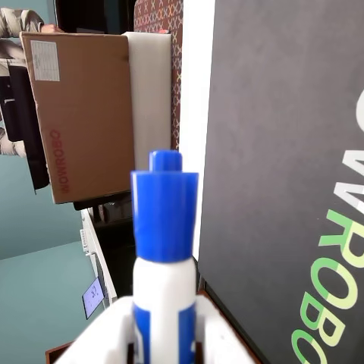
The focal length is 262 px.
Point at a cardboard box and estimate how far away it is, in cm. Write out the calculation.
Pixel: (81, 114)
Opposite edges: (74, 34), (84, 199)
Apparent size = sqrt((84 - 74)**2 + (199 - 34)**2) = 165 px
True size ~ 36.7 cm
Distance from the camera = focal length * true size / apparent size = 262 * 36.7 / 165 = 58.3 cm
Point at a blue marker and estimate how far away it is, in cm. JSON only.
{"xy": [164, 251], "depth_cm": 8.3}
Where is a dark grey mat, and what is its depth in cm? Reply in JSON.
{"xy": [289, 152], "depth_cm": 22.1}
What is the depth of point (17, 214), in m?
2.346
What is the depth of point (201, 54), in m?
0.310
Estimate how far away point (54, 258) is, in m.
2.397
